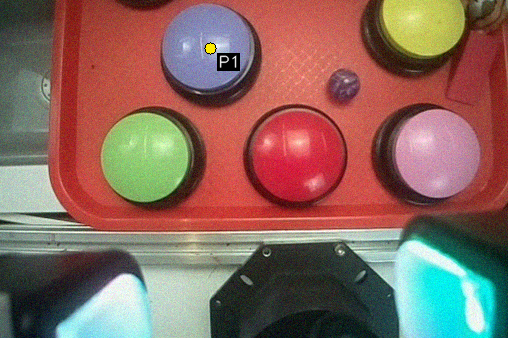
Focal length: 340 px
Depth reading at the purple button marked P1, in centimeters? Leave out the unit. 26.1
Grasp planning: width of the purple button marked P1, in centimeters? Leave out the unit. 7.4
